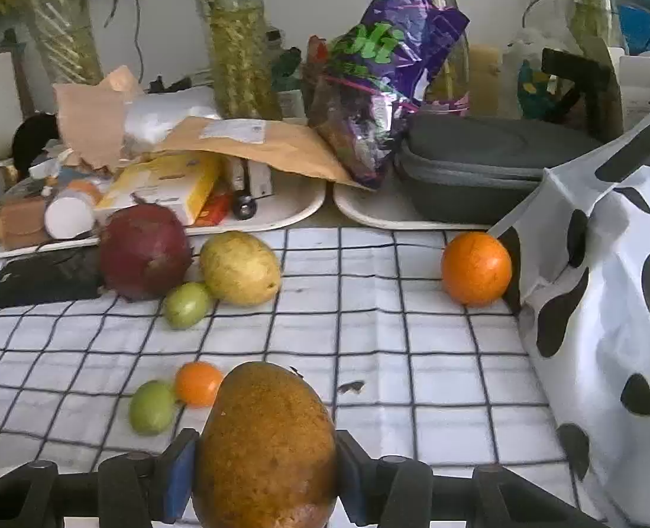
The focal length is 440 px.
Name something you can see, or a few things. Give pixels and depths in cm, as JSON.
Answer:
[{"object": "checked cloth", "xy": [389, 334], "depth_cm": 29.1}]

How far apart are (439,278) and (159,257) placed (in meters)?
0.213

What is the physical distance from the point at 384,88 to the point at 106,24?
0.878 meters

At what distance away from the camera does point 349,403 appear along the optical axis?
0.249 m

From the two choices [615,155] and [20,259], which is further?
[20,259]

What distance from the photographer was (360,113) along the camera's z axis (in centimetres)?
40.3

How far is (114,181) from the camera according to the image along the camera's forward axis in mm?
463

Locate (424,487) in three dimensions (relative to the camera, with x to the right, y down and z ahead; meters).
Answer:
(0.021, 0.043, 0.078)

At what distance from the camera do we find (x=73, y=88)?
0.427 m

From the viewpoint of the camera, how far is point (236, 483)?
103 millimetres

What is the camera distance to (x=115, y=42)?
914 mm

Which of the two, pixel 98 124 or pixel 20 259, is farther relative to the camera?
pixel 98 124

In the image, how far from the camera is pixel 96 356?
291mm

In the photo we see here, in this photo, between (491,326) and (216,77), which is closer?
(491,326)

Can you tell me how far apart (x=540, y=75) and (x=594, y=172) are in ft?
0.737

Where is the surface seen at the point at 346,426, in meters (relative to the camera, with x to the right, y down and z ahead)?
(0.013, 0.090, 0.237)

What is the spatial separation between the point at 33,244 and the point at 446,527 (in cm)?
46.1

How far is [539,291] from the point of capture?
28.4 centimetres
